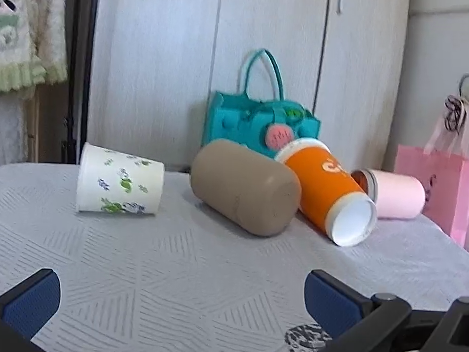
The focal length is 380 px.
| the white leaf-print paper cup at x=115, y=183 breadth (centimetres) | 8 |
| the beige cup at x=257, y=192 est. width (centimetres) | 7 |
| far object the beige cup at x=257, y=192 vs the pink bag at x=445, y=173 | pink bag |
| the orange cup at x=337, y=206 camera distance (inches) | 14 |
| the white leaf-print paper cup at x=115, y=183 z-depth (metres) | 0.35 |
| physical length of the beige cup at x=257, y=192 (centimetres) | 12 |
